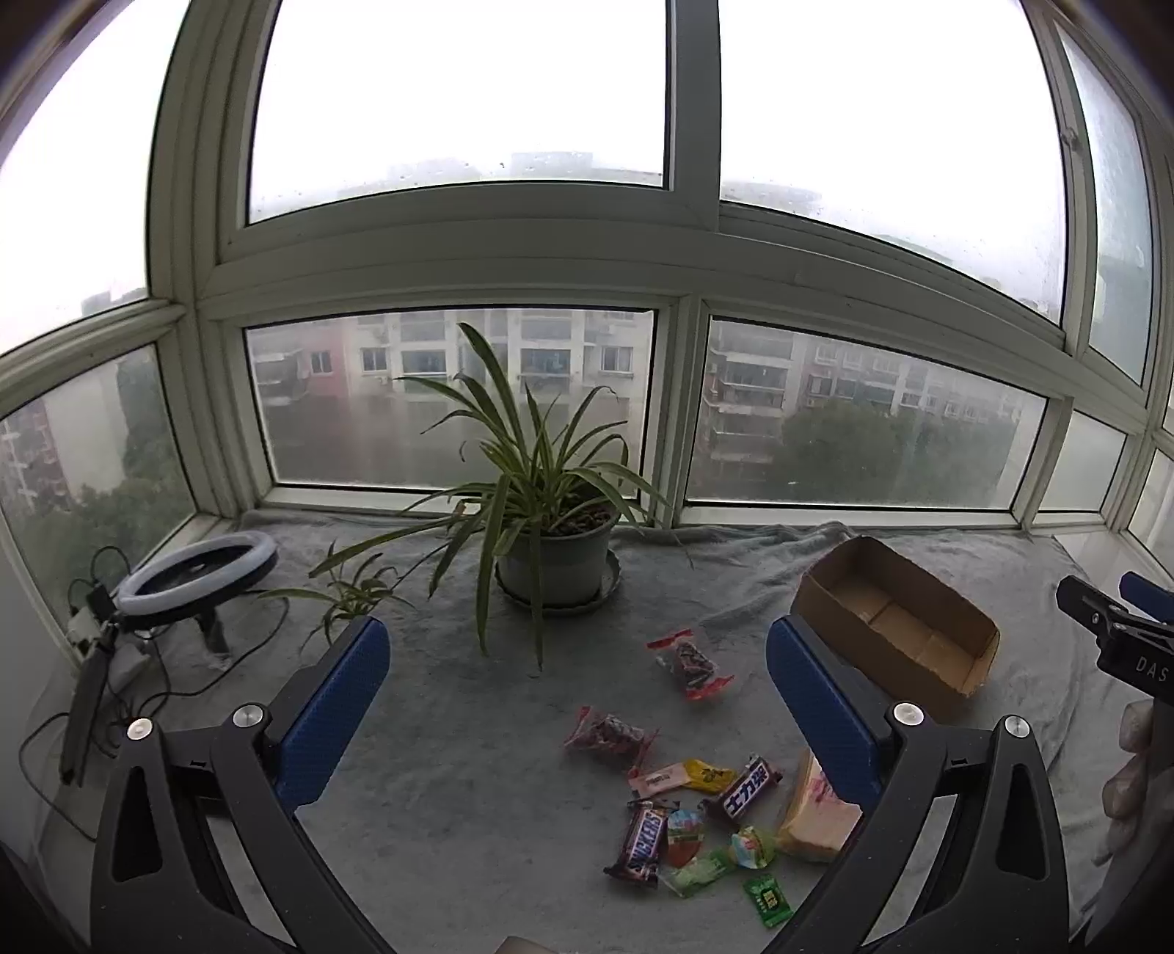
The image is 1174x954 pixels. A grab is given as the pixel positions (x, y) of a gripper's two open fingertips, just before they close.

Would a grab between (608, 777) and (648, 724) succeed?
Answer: Yes

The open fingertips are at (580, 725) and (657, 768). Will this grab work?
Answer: Yes

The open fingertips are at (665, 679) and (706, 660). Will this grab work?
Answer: Yes

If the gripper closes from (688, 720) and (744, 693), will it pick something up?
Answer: No

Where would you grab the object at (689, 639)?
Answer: [[669, 686], [725, 671]]

